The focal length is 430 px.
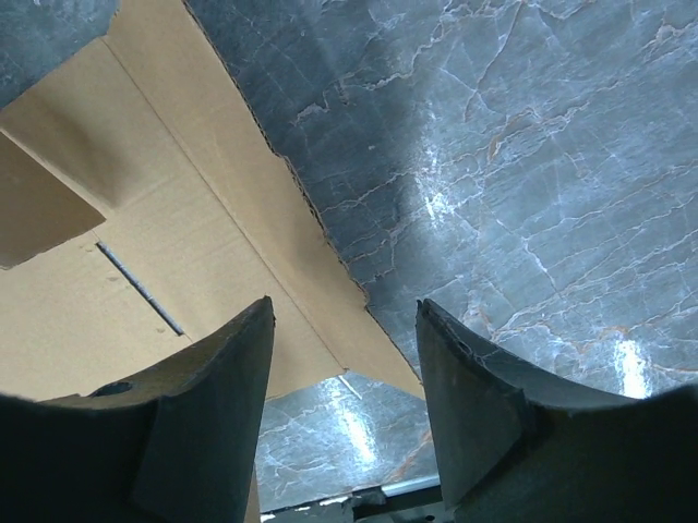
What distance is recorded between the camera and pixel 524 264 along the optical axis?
7.77 inches

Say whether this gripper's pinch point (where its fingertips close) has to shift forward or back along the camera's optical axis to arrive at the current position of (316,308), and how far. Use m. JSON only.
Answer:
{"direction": "forward", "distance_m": 0.059}

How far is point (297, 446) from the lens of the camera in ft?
0.835

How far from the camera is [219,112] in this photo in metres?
0.166

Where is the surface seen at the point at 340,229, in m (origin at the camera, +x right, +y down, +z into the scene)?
(-0.004, -0.015, 0.189)

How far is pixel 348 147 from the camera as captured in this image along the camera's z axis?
17.2cm

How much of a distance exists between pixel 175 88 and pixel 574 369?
234mm

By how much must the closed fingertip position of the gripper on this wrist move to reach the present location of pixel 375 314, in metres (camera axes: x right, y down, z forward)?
(0.015, 0.008, 0.060)

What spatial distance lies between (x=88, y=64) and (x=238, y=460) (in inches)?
5.97

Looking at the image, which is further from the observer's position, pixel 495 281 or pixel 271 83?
pixel 495 281

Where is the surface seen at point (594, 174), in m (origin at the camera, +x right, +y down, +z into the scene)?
(0.103, -0.037, 0.177)

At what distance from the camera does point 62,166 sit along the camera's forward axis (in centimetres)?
17.6

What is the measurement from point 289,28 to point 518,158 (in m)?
0.102

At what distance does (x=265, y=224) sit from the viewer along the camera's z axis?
0.616ft

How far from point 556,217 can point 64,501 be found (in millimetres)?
192

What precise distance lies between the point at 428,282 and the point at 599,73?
108 mm

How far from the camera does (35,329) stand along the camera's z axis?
8.38 inches

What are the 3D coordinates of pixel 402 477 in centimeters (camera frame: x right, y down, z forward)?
(3.4, 13.6, 26.8)

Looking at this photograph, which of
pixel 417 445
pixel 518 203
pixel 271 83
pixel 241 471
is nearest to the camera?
pixel 241 471

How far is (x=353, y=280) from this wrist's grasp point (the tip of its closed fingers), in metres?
0.052

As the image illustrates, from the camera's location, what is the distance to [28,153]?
0.173 meters

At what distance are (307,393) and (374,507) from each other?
106mm

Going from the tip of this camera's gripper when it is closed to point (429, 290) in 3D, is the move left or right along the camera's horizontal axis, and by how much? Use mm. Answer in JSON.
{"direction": "right", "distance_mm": 40}

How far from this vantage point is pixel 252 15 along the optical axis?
15.0cm

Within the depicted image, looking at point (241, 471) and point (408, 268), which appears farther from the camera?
point (408, 268)

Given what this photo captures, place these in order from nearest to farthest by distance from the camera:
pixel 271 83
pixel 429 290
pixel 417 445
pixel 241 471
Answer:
pixel 241 471 < pixel 271 83 < pixel 429 290 < pixel 417 445

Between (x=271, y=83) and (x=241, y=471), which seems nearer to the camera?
(x=241, y=471)
